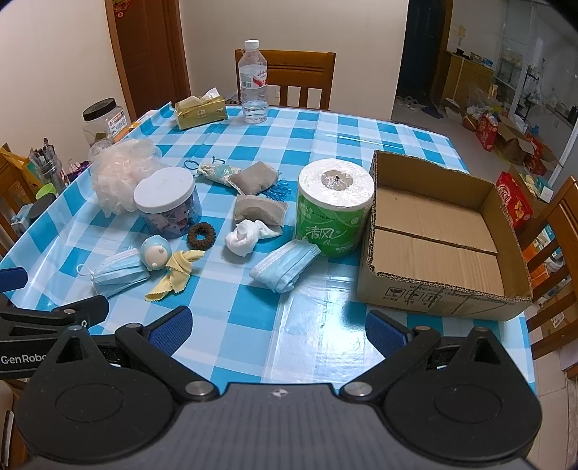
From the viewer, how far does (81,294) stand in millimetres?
329

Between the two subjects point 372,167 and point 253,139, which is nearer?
point 372,167

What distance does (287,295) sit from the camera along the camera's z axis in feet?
1.104

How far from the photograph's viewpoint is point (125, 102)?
130.8cm

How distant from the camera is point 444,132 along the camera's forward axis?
2372mm

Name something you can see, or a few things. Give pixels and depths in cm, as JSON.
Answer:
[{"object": "empty cardboard box", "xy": [433, 231], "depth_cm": 38.4}, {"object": "toilet paper roll", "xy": [333, 206], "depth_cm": 29.8}]

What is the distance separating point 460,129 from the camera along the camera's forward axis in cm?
250.2

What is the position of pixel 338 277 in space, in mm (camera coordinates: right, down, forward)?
(78, 39, 352)

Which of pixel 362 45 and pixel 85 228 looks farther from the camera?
pixel 362 45

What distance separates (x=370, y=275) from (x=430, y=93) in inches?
165.41

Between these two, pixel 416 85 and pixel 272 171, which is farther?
pixel 416 85

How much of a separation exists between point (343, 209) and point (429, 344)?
23.8 centimetres

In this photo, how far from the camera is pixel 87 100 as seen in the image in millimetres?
1012

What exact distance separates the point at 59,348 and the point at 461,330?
0.400 metres

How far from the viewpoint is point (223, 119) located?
66.1 centimetres

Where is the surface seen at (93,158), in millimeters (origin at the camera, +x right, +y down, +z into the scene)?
(-313, -151, 353)

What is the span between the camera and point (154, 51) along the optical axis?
1629 millimetres

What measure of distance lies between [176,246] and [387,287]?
0.989 feet
